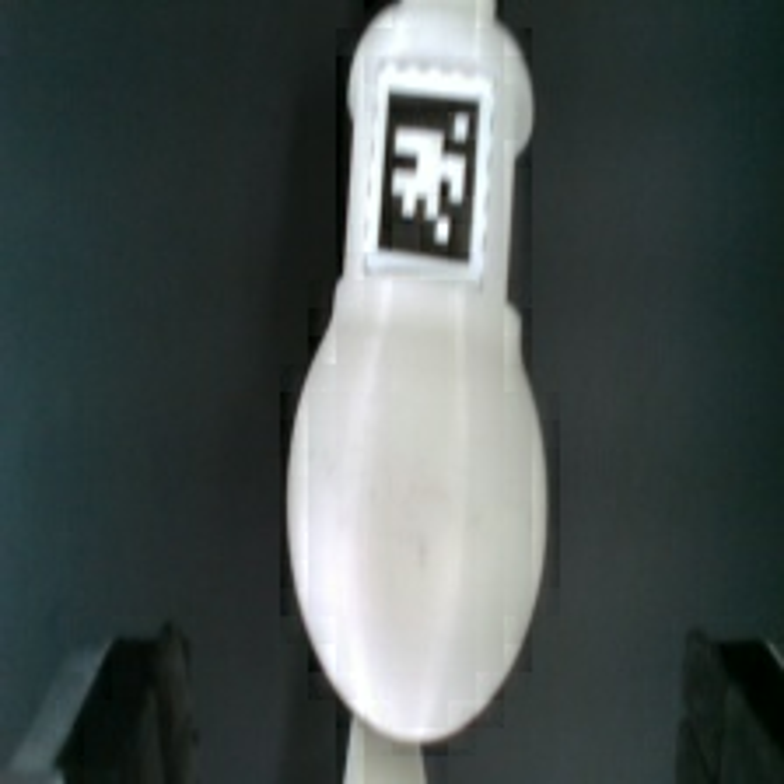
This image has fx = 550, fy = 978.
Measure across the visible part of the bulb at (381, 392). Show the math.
Real size ≈ 4.9 cm
Opposite edges: (302, 392), (530, 392)
Apparent size = 530 − 302 = 228 px
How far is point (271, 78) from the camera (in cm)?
15.7
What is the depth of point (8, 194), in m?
0.154
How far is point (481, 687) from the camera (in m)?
0.113
